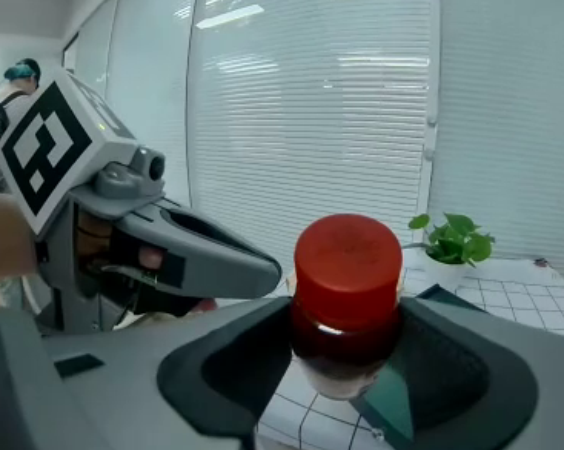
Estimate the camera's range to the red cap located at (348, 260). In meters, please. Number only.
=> 0.08
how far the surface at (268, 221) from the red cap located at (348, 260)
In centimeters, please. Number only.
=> 95
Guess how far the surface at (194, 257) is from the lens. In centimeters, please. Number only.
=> 13
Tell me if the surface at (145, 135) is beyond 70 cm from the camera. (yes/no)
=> Yes.
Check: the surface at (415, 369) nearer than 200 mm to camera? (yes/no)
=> Yes.
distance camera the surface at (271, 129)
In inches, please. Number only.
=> 34
